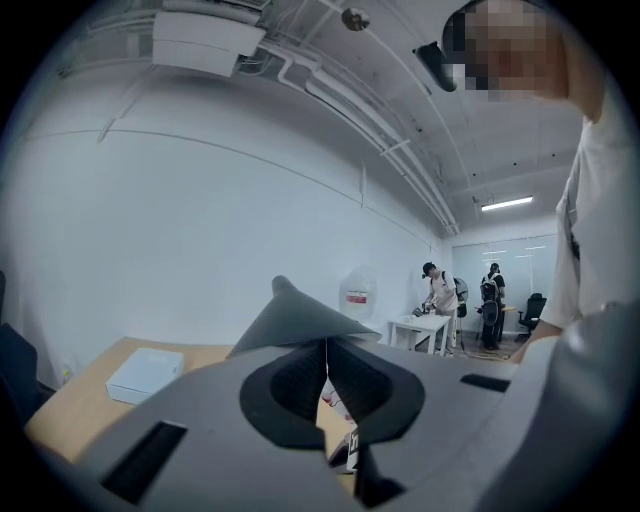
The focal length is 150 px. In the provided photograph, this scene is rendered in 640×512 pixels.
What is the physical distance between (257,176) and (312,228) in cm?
61.1

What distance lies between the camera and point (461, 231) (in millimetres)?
3465

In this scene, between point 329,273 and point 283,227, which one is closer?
point 283,227

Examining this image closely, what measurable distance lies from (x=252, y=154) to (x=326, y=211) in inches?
31.76

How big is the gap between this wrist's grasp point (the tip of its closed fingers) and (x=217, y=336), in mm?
1049

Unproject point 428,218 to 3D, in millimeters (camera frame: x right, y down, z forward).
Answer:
(2618, -966, 3218)

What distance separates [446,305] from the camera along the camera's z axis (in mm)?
1957

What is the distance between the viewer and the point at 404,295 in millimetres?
2101

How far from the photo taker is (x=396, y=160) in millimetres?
1601

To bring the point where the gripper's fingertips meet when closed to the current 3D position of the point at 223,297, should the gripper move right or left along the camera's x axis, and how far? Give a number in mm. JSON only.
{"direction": "left", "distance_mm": 635}

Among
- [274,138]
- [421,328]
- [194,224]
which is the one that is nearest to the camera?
[194,224]

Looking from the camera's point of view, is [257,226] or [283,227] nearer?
[257,226]

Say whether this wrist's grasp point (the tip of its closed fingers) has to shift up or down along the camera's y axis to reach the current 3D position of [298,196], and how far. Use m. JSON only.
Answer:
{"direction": "up", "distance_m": 0.574}

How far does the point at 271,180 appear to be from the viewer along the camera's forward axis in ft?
3.581

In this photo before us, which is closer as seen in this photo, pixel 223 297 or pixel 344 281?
pixel 223 297

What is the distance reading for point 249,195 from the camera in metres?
0.989

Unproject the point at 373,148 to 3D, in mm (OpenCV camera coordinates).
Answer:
(823, -1761, 2053)

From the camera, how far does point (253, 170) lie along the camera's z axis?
1011 mm

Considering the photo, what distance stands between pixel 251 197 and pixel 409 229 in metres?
2.483

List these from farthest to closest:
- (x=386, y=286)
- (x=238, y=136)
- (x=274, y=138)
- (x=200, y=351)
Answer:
(x=386, y=286), (x=274, y=138), (x=238, y=136), (x=200, y=351)

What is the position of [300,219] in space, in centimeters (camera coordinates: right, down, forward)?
(-18.0, -31.5, 121.6)

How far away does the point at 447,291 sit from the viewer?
1978 mm

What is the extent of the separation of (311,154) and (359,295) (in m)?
1.427

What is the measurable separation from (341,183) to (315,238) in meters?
0.739

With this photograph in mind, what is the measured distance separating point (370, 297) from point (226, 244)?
1172 millimetres

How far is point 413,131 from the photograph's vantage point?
190.8cm

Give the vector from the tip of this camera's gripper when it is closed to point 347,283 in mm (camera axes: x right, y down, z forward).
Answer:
(220, 183, 1237)
